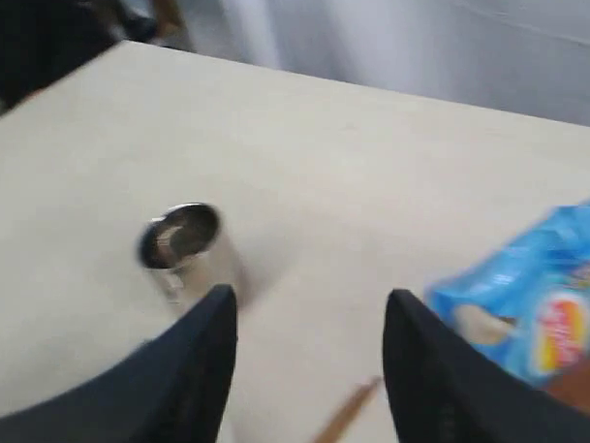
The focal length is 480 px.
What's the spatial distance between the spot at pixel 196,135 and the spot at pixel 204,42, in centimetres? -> The distance is about 208.2 centimetres.
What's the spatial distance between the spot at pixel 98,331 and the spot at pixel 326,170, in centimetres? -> The distance is about 25.8 centimetres.
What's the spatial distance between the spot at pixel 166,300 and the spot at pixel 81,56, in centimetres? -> The distance is about 84.9 centimetres.
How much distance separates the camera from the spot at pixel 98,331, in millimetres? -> Its depth is about 421 millimetres.
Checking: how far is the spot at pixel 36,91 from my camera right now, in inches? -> Looks like 39.1 inches.
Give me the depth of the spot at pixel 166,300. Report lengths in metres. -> 0.386 metres or so.
